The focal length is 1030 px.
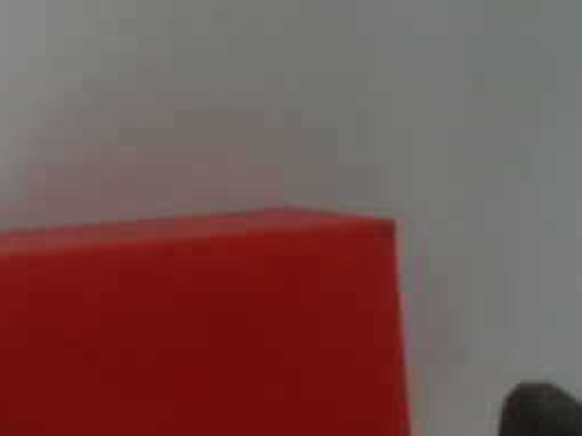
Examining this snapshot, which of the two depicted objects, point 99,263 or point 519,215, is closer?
point 99,263

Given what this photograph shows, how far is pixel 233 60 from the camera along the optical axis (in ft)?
0.553

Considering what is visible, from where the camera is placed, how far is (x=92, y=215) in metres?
0.164

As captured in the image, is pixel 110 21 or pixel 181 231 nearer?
pixel 181 231

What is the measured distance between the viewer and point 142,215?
0.165 meters

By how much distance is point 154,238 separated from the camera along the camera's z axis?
12.1 centimetres

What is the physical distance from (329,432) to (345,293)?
16 millimetres

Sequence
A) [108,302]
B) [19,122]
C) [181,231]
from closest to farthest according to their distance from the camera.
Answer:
[108,302], [181,231], [19,122]

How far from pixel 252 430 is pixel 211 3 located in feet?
0.264

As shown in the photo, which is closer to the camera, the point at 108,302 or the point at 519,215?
the point at 108,302

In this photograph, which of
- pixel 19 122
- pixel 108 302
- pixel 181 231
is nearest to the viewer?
pixel 108 302

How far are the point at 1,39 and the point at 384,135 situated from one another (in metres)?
0.064

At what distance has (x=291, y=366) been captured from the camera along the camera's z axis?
11.5cm

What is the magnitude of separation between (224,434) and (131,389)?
0.011 metres

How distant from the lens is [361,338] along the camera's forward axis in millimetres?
118

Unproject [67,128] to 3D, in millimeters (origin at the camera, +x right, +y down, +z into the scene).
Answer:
(-36, -14, 163)

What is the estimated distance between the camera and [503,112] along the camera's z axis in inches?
6.95

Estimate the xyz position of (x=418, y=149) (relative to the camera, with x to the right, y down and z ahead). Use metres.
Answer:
(0.021, -0.011, 0.174)

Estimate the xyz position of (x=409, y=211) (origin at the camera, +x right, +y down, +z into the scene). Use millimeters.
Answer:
(19, -1, 173)

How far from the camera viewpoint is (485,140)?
17.6 centimetres

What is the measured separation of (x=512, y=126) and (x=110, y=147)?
0.219 ft

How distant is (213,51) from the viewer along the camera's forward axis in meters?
0.168

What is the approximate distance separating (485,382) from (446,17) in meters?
0.061
